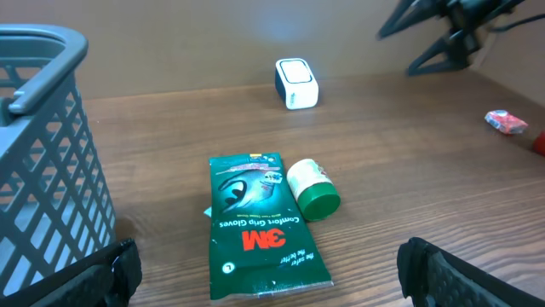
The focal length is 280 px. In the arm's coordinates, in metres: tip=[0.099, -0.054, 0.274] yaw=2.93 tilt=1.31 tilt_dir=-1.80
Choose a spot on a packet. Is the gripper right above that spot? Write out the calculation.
Packet: pixel (266, 259)
Where the gripper would land: below the image
Gap right in the image: about 0.005 m
Gap up in the image: about 0.121 m
Image right, in the arm's axes = (cos(yaw), sin(yaw)) = (cos(2.93), sin(2.93)) = (-0.978, 0.210)
Image up, in the arm's axes = (-sin(yaw), cos(yaw)) = (-0.210, -0.978)
Move = gap right * image right + gap up * image up = 0.005 * (-0.978, 0.210) + 0.121 * (-0.210, -0.978) = (-0.030, -0.117) m
New position = tip + move = (0.099, -0.054) + (-0.030, -0.117) = (0.069, -0.171) m
Distance to move = sqrt((-0.030)^2 + (-0.117)^2) = 0.121 m
Lined up (within 0.02 m)? 0.121 >= 0.02, so no
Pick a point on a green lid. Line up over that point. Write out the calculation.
Green lid: pixel (318, 201)
Where the gripper would land: below the image
Gap right in the image: about 0.083 m
Gap up in the image: about 0.220 m
Image right, in the arm's axes = (cos(yaw), sin(yaw)) = (cos(2.93), sin(2.93)) = (-0.978, 0.210)
Image up, in the arm's axes = (-sin(yaw), cos(yaw)) = (-0.210, -0.978)
Move = gap right * image right + gap up * image up = 0.083 * (-0.978, 0.210) + 0.220 * (-0.210, -0.978) = (-0.127, -0.198) m
New position = tip + move = (0.099, -0.054) + (-0.127, -0.198) = (-0.028, -0.252) m
Distance to move = sqrt((-0.127)^2 + (-0.198)^2) = 0.235 m
Lined up before the move (within 0.02 m)? 0.235 >= 0.02, so no
